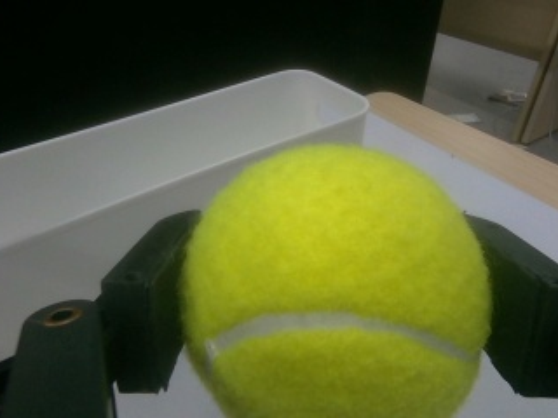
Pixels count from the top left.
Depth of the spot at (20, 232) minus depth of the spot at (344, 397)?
About 193 millimetres further away.
